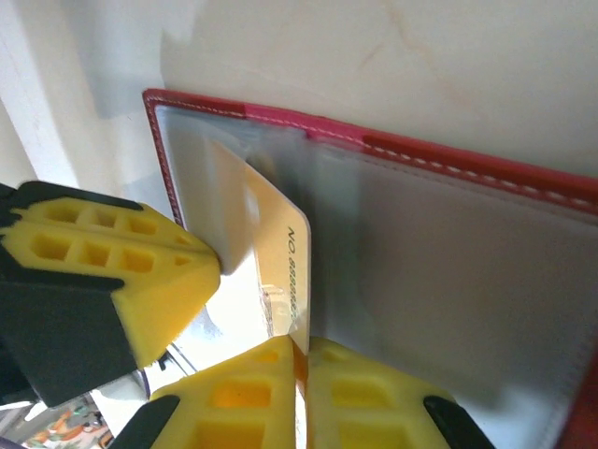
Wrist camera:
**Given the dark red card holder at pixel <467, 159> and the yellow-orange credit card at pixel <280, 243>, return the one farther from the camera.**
the yellow-orange credit card

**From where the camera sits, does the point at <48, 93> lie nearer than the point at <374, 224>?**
no

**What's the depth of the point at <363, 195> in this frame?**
0.079 meters

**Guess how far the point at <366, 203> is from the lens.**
0.079 meters

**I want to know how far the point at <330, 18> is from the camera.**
0.071 meters

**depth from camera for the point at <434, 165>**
0.064 meters

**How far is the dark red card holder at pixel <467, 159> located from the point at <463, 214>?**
0.010 meters

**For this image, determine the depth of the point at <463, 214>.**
0.064 meters

